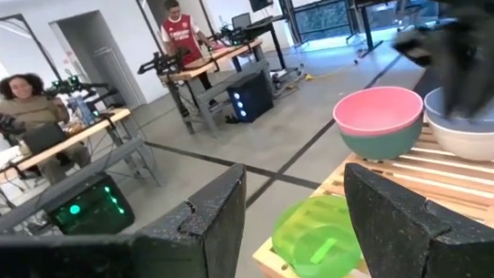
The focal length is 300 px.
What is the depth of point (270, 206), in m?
2.295
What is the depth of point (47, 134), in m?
2.488
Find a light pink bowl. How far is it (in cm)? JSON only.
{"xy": [378, 110], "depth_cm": 56.4}
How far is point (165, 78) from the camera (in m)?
3.721
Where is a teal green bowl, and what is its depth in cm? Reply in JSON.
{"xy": [378, 147], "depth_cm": 48.2}
